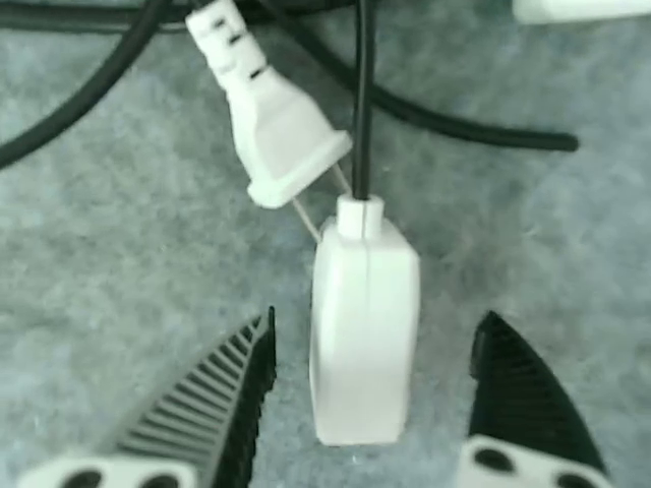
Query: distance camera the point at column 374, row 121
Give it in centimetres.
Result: About 11 centimetres
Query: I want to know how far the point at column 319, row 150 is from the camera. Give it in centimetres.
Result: About 10 centimetres
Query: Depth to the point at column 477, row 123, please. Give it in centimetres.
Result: About 11 centimetres
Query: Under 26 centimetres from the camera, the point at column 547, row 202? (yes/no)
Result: Yes
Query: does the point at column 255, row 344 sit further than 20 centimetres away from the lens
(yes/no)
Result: No
